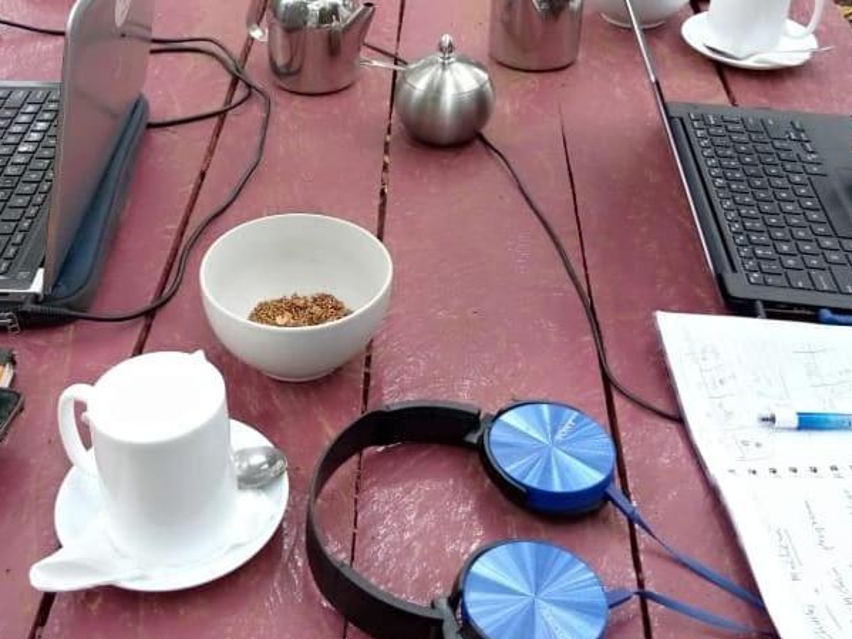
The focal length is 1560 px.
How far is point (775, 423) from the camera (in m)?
1.002
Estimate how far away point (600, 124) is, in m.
1.372
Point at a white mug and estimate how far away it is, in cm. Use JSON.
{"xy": [157, 454], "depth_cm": 87.6}
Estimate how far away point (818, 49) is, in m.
1.459
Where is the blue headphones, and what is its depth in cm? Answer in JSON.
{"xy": [502, 577], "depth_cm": 89.1}
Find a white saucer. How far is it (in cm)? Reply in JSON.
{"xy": [172, 578], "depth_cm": 90.6}
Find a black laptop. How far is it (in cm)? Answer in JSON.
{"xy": [777, 202], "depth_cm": 120.9}
